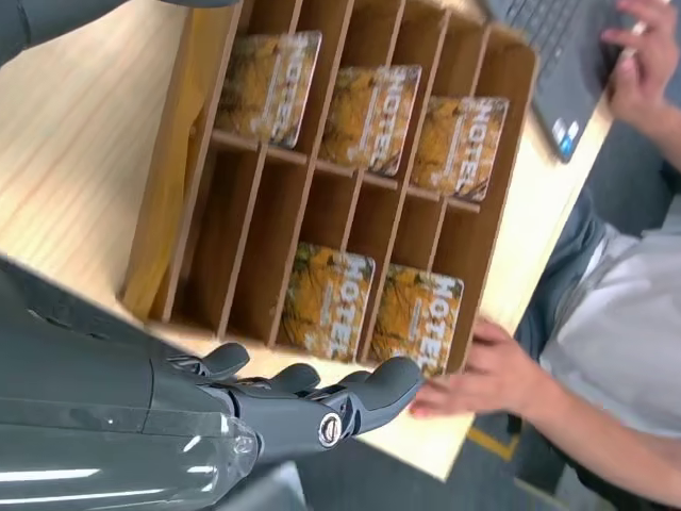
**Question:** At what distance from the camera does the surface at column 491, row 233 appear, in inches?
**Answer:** 10.1

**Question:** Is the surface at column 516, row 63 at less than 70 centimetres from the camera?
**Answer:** yes

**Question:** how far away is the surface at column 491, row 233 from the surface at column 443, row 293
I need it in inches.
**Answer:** 1.8

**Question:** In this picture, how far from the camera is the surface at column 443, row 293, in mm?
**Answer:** 242

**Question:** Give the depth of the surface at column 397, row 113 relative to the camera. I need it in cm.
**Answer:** 22.6

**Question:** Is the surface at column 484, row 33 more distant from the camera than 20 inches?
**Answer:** no

